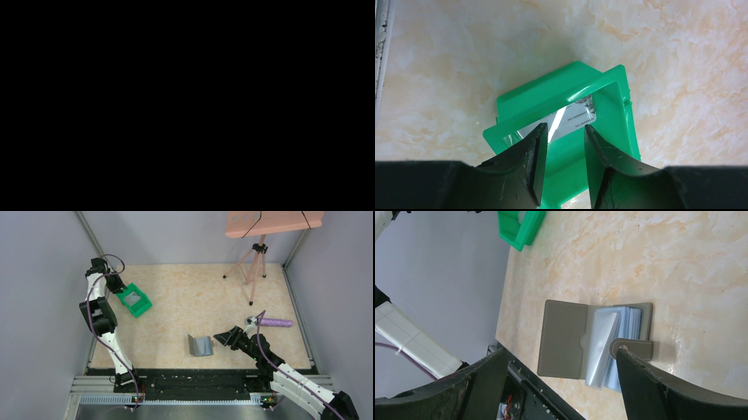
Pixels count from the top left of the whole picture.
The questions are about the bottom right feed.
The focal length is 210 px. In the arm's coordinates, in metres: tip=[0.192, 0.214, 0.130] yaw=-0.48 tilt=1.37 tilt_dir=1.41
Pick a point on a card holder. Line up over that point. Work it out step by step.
Card holder: at (568, 339)
Spot straight below the gripper: (664, 365)
Offset right in the picture ≈ -0.112 m
Offset up in the picture ≈ 0.044 m
Picture right, in the arm's axes = (cos(yaw), sin(yaw)) = (cos(-0.48), sin(-0.48)) = (0.887, -0.462)
Picture up, in the arm's axes = (-sin(yaw), cos(yaw)) = (0.462, 0.887)
Move = offset right × picture right + offset up × picture up = -0.112 × (0.887, -0.462) + 0.044 × (0.462, 0.887) = (-0.079, 0.091) m
Target = tip + move = (0.192, 0.214) + (-0.079, 0.091) = (0.113, 0.305) m
Length of the move = √((-0.079)² + 0.091²) = 0.121 m
Lined up to begin with (within 0.02 m)? 0.121 ≥ 0.02, so no
